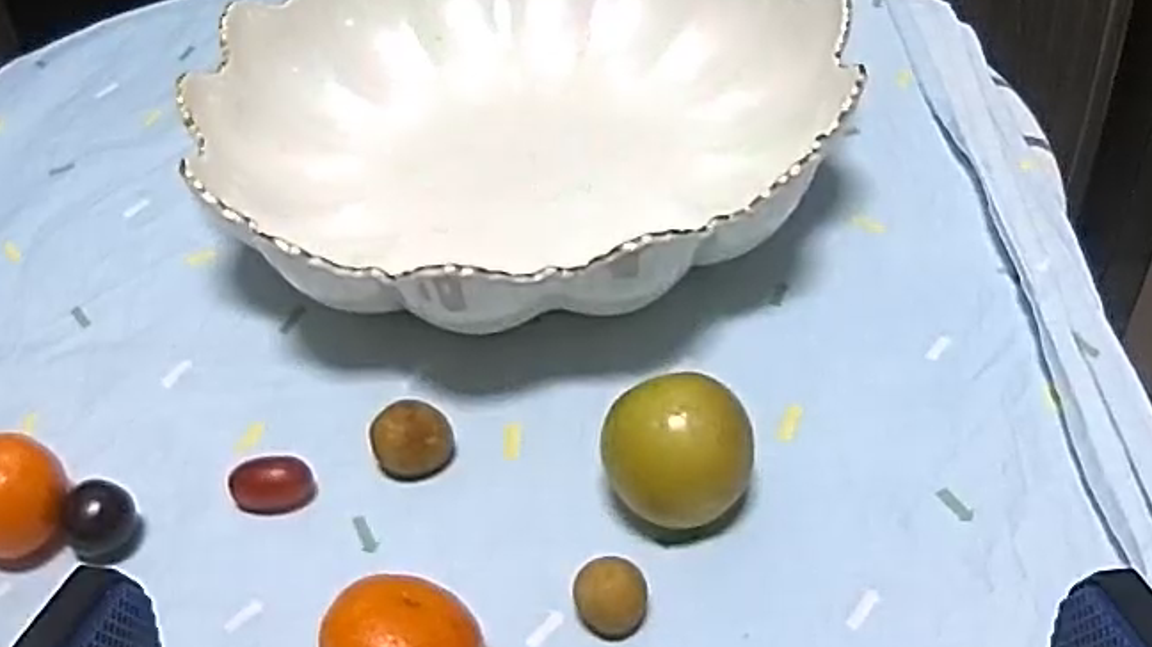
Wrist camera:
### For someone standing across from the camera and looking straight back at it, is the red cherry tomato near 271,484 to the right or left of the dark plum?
left

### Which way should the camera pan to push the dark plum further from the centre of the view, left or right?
right

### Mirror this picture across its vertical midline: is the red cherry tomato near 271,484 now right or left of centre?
right

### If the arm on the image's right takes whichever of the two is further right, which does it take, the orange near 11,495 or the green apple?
the green apple

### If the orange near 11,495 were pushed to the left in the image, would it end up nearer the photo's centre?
no

